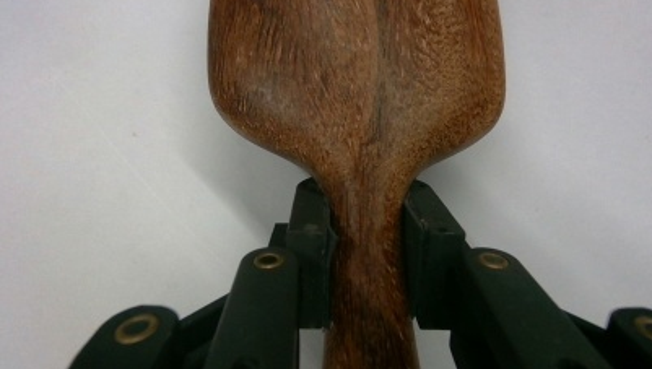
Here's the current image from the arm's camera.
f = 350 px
What's the camera depth reading for the point at [610, 47] in cm? 13.6 centimetres from the camera.
Where along the depth axis is the point at [516, 41], counting from the camera in cm? I'd estimate 13.6 centimetres.
From where the camera is, is the point at [181, 254] the more distant one compared to the point at [356, 191]? (Y/N) Y
What's the camera's distance to the point at [465, 60] in cm? Estimated at 7.7 centimetres.
Has the point at [556, 69] got more than 7 centimetres of space between it and the camera? (Y/N) Y
How far from the camera would you say the point at [286, 197] is in cm? That's 11.5 centimetres.
